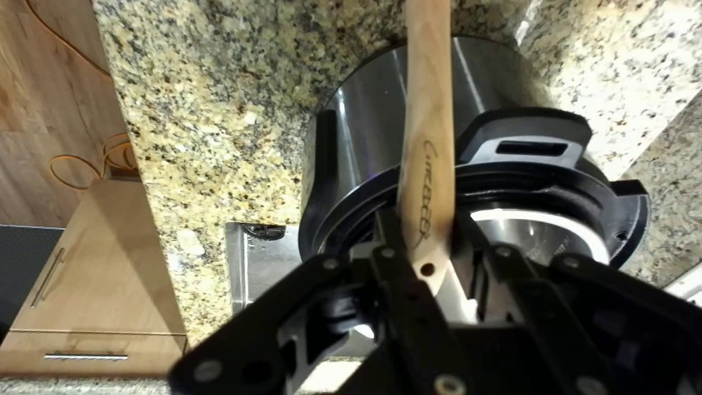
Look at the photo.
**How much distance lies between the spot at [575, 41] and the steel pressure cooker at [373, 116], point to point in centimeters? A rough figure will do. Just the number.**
23

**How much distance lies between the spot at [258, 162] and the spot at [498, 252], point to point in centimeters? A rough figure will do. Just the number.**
39

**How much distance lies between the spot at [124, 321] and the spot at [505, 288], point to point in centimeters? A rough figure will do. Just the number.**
131

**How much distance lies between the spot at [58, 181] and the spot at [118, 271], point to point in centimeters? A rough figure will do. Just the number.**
66

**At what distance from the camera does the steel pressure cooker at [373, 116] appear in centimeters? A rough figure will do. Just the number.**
30

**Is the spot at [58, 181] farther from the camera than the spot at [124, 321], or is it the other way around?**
spot at [58, 181]

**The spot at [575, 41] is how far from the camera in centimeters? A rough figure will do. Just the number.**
39

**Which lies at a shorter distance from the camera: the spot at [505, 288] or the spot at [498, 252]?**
spot at [505, 288]

